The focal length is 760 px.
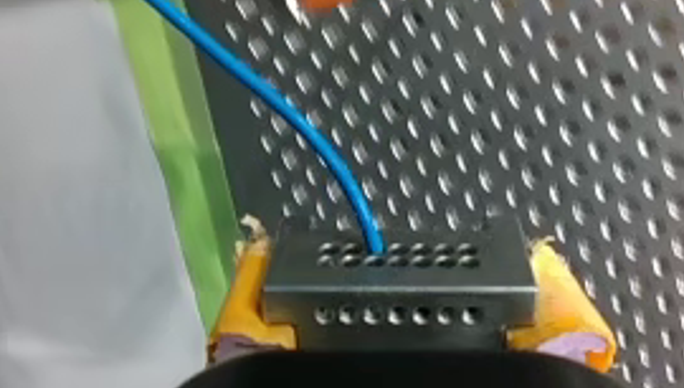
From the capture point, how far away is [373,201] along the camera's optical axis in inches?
15.00

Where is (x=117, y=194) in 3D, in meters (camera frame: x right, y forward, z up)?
(-0.129, 0.448, 0.000)

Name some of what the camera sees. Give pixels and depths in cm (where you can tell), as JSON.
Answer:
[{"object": "blue cable", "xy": [229, 59]}, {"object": "connector", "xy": [399, 290], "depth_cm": 11.0}]

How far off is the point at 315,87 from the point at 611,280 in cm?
16.7

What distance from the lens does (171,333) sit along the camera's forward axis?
0.481 meters

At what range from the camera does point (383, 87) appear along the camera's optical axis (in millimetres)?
351

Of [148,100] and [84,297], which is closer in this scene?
[148,100]

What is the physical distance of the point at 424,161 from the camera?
363 mm

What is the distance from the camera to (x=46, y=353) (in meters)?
0.558

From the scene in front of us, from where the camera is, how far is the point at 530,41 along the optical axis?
31.6 centimetres

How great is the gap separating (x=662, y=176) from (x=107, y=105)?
28.5cm

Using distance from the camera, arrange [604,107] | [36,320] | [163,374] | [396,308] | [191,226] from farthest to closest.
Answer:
[36,320] → [163,374] → [191,226] → [604,107] → [396,308]

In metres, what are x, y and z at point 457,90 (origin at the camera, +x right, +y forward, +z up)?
(0.052, 0.338, 0.047)

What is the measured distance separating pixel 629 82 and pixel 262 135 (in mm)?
179

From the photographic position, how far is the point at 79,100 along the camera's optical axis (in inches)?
16.80

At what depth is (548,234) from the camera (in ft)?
1.160

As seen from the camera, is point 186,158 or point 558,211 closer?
point 558,211

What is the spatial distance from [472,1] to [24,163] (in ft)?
0.975
